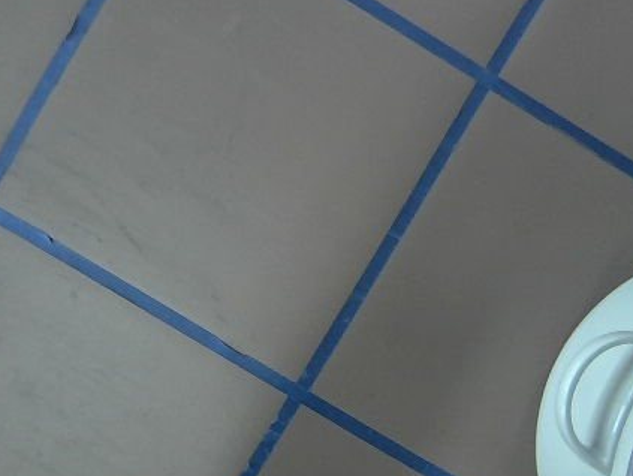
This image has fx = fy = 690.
The surface at (130, 316) is at a depth of 17.7 inches.
The estimated distance from the surface at (267, 141) to the surface at (531, 83) is 6.9 inches.
Measured in 3D, the distance from the surface at (216, 410) to the surface at (512, 9) is 12.7 inches.
The distance of the surface at (130, 172) from the surface at (130, 316) is about 3.7 inches.
The z-distance from the camera to the surface at (130, 172) is 17.6 inches.
